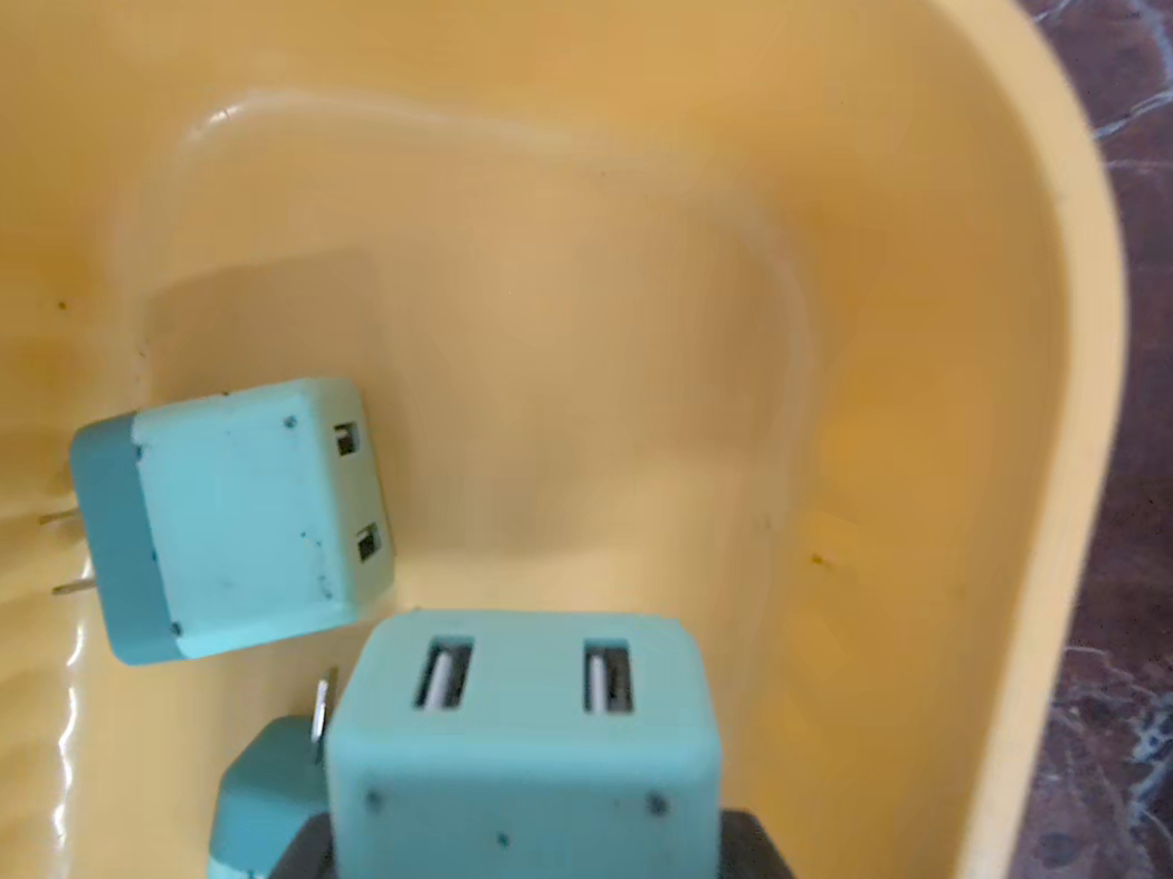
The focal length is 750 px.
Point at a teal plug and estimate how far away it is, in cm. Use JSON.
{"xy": [525, 749], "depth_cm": 7.3}
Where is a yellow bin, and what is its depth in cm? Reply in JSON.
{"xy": [212, 75], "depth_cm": 13.5}
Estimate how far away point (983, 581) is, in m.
0.087
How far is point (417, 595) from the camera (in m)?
0.150
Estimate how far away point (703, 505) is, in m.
0.142
